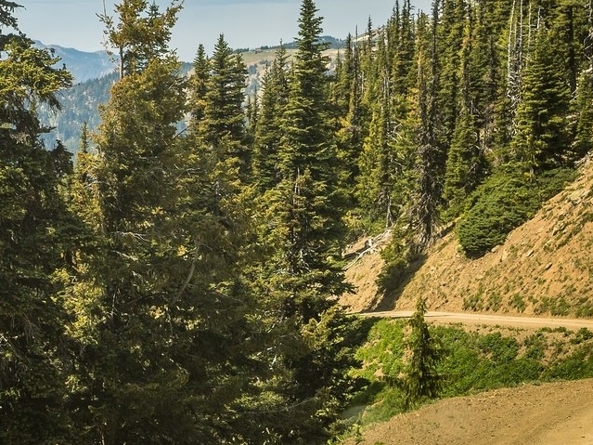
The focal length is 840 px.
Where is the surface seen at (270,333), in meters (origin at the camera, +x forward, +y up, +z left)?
(29.18, -3.67, 1.06)

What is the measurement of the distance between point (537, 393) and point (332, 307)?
12953mm

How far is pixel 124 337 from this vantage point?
944 inches

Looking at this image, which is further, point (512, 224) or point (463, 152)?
point (463, 152)

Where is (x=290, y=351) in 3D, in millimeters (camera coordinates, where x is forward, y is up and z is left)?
(30680, -4445, 449)

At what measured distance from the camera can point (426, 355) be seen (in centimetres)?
3139

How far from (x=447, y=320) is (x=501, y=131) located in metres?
32.7

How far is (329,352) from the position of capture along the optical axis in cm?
3576

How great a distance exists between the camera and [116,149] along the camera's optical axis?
2264 cm

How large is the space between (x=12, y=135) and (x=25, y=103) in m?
0.89

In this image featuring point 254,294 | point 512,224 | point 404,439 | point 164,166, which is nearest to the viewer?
point 404,439

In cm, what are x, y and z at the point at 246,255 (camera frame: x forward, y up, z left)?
(2705, -101, 171)

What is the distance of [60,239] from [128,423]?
19.8 ft

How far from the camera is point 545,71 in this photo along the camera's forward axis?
202ft

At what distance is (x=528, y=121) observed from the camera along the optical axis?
62.9m

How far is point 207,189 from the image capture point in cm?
2665

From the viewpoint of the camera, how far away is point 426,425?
2033 cm

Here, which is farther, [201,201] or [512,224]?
[512,224]

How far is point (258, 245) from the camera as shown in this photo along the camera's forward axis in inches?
1100

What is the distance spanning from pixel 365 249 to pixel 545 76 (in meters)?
25.6

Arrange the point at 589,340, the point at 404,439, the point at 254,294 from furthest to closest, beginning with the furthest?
the point at 589,340 > the point at 254,294 > the point at 404,439

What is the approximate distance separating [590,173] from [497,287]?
10.2 meters
